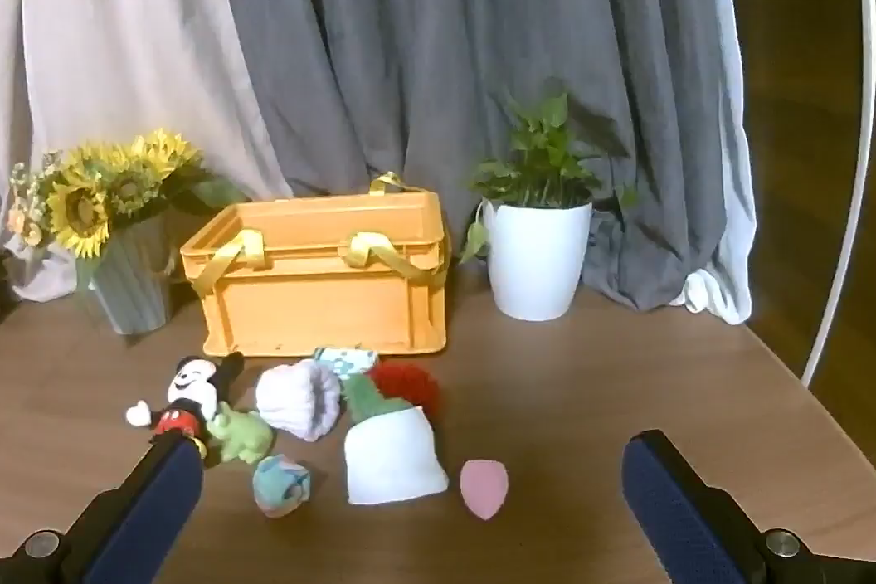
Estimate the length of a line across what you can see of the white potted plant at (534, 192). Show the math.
Actual size ~ 28.9 cm
Endpoints: (510, 315), (555, 94)
Apparent size = sqrt((555 - 510)**2 + (315 - 94)**2) = 226 px
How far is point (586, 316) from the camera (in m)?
0.642
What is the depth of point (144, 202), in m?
0.527
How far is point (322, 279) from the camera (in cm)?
53.8
